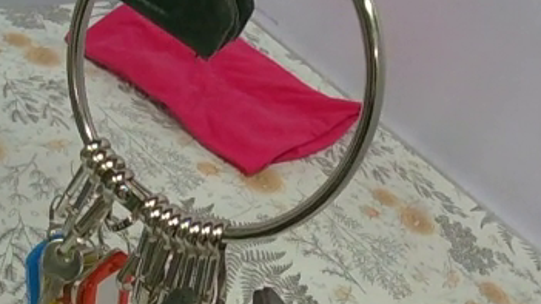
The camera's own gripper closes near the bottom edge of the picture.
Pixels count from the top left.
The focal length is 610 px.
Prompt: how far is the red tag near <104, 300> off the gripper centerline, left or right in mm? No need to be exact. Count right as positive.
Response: -41

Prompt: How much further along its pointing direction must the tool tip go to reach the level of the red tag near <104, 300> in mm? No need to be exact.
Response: 30

